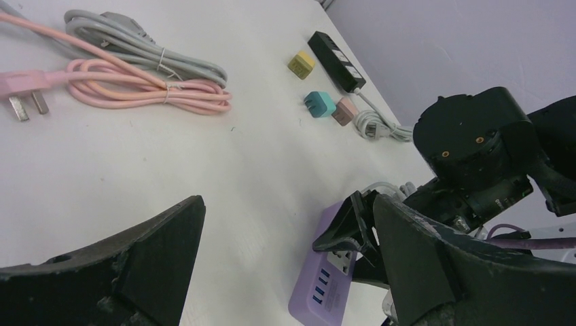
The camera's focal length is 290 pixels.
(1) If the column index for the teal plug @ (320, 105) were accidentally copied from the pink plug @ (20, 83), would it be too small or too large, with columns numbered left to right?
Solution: too small
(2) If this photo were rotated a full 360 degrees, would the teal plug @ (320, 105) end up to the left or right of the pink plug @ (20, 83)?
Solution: right
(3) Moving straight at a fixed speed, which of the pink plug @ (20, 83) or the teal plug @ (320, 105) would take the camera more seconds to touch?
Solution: the teal plug
